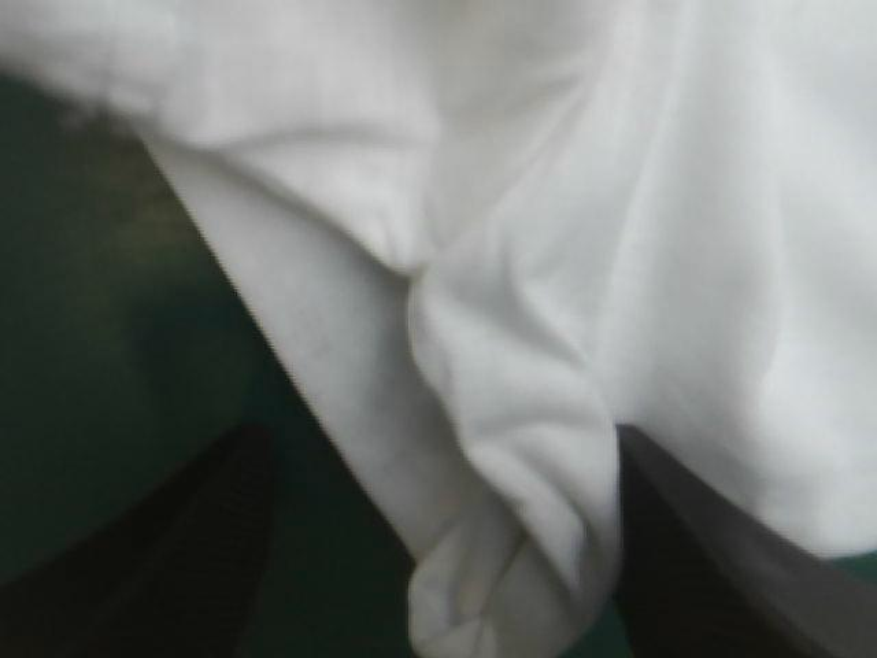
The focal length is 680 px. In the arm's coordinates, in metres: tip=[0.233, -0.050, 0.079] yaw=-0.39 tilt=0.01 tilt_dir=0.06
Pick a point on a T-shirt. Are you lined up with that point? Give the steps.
T-shirt: pixel (521, 454)
Going straight down, the gripper lands at: (441, 473)
Offset right in the picture: about 0.012 m
Offset up in the picture: about 0.013 m
Picture right, in the arm's axes = (cos(yaw), sin(yaw)) = (cos(-0.39), sin(-0.39)) = (0.925, -0.380)
Picture up, in the arm's axes = (-sin(yaw), cos(yaw)) = (0.380, 0.925)
Move = offset right * picture right + offset up * picture up = 0.012 * (0.925, -0.380) + 0.013 * (0.380, 0.925) = (0.016, 0.007) m
Goal = tip + move = (0.233, -0.050) + (0.016, 0.007) = (0.249, -0.043) m
Distance to move = sqrt(0.016^2 + 0.007^2) = 0.017 m
Lined up (within 0.02 m)? 0.017 < 0.02, so yes
